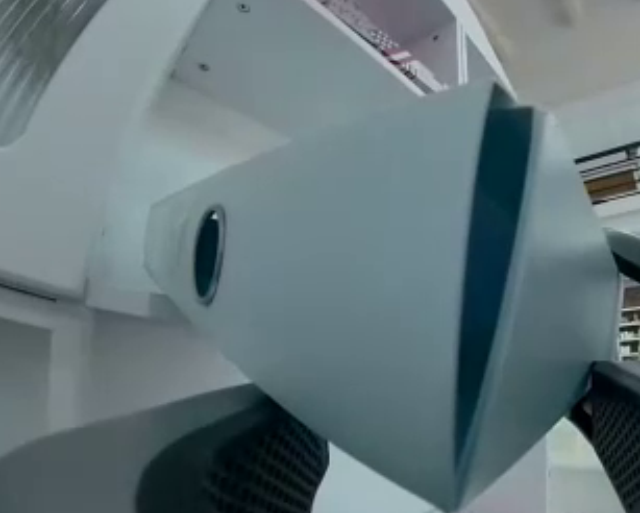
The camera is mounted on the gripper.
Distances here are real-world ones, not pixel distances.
The estimated distance from point (169, 111) to point (593, 34) is 257.0 inches.
In this image, the depth of point (361, 107) is roughly 18.1 inches.
distance from point (376, 42) to point (361, 107) is roughly 3.9 inches
